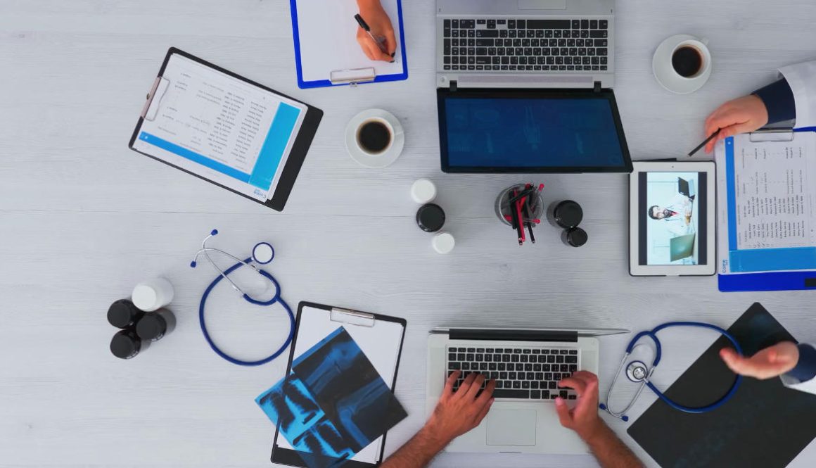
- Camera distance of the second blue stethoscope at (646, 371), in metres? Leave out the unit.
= 1.38
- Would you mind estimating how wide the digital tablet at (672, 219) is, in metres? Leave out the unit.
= 0.18
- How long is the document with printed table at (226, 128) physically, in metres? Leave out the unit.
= 0.35
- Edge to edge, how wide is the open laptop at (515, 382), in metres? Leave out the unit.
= 0.31
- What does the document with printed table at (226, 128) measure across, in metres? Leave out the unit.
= 0.22
